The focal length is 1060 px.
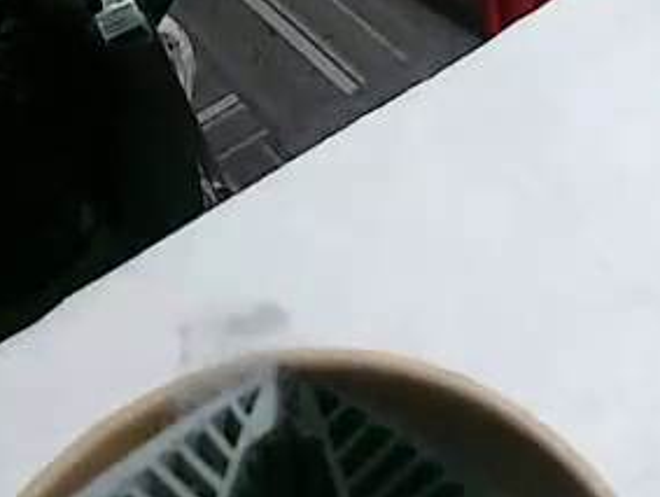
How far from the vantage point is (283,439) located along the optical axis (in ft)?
0.400

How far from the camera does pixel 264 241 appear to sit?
29.2 cm

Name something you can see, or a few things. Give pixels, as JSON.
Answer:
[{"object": "stacked paper cups", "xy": [563, 472]}]

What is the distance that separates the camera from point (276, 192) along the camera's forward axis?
0.299m

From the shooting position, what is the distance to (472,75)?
308mm

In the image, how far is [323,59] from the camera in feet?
4.400
